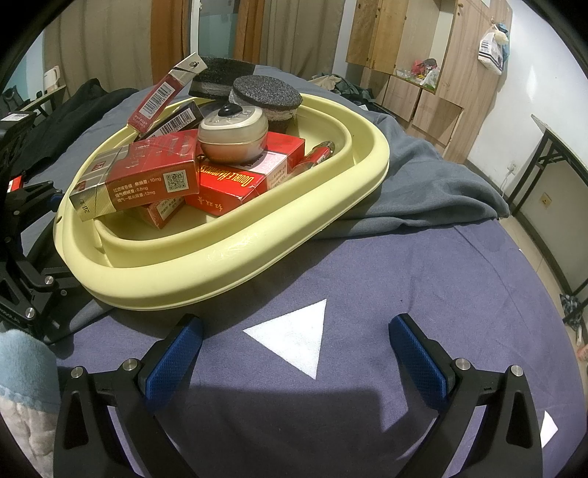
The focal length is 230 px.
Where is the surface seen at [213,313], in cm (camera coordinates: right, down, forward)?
(-4.2, 3.3, 11.0)

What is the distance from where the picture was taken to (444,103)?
3.569 feet

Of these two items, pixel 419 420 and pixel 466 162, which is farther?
pixel 466 162

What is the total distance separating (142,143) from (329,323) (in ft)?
0.55

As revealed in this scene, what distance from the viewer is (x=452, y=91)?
33.72 inches

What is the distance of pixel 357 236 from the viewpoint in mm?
147

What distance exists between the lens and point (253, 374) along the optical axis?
0.09 metres

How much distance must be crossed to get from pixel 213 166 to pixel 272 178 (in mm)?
41

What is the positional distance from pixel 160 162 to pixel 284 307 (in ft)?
0.35

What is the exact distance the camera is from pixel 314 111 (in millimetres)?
191

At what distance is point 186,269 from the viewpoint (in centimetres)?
8.0

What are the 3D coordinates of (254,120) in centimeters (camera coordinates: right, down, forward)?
(-2.5, -8.2, 12.5)

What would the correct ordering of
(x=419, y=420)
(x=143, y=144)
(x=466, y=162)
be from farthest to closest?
(x=466, y=162) → (x=143, y=144) → (x=419, y=420)

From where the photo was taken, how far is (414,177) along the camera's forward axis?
176mm

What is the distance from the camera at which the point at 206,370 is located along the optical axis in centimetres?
9.2

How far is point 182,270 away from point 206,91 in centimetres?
18.8

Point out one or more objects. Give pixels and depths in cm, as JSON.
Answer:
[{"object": "white triangle", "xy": [294, 334], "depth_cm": 10.7}, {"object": "blue-grey bedcover", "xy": [423, 293], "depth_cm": 12.2}, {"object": "cream basin", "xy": [235, 253], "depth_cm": 8.7}, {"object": "round cream jar", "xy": [233, 134], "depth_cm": 12.2}, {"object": "grey blanket", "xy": [423, 179], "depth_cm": 16.9}, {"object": "red box lettered Double Happiness", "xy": [227, 184], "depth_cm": 12.6}]

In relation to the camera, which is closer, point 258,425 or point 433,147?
point 258,425
